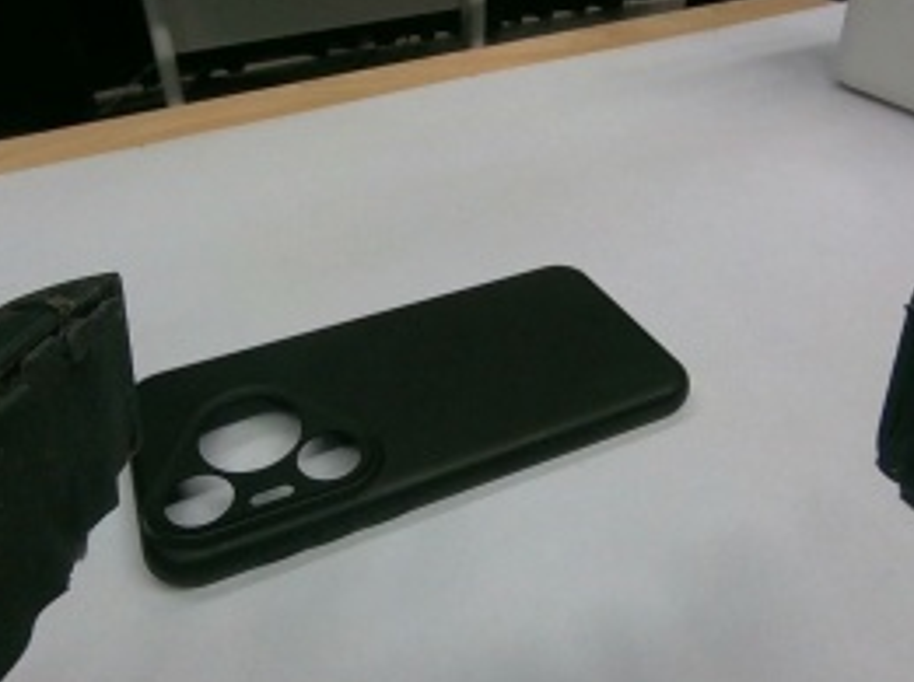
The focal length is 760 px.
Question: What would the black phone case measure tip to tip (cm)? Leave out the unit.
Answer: 16.0

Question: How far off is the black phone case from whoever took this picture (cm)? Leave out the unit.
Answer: 23.5

